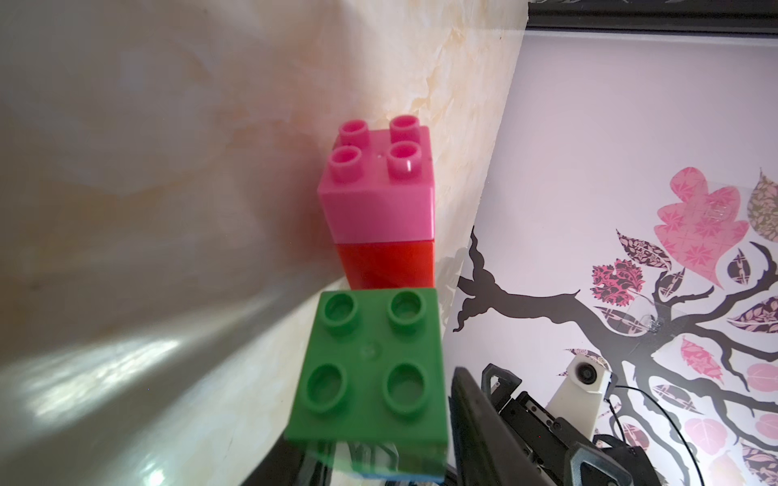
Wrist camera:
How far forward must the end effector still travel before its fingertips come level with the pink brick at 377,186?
0.9 centimeters.
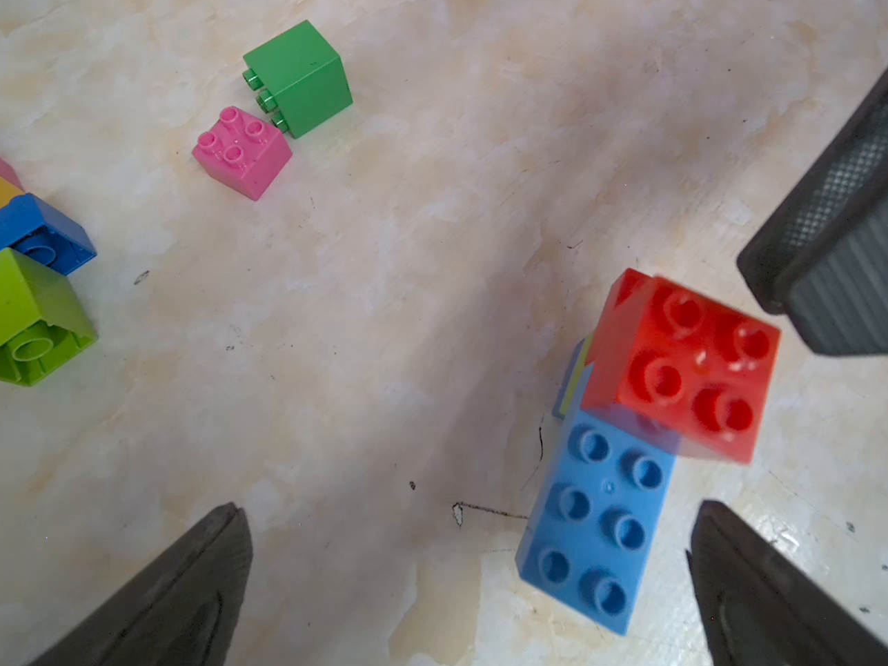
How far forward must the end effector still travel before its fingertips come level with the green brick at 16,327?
8.9 centimeters.
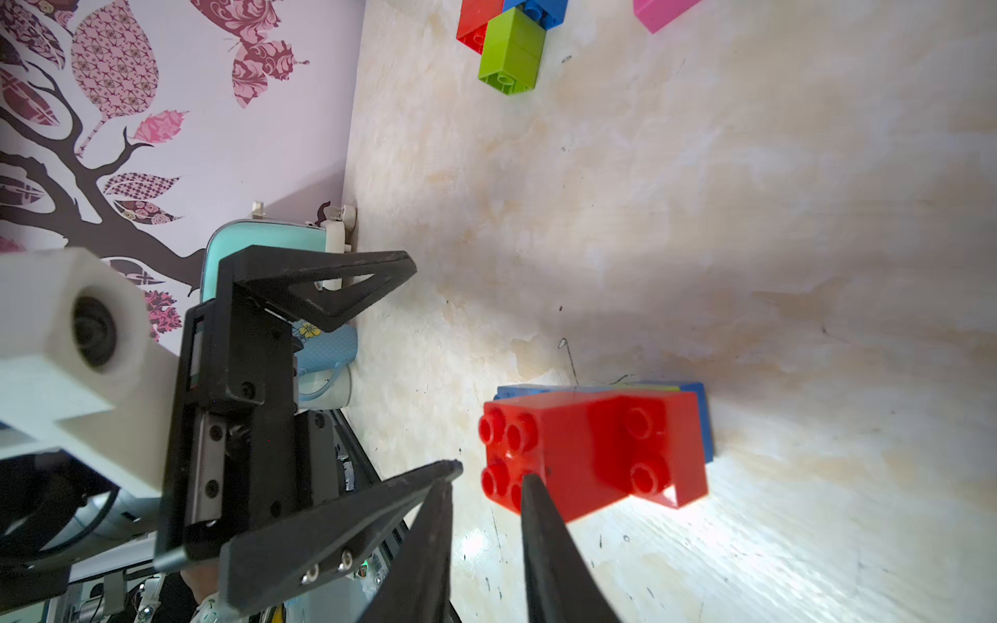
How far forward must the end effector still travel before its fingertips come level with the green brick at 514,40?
23.0 centimeters.
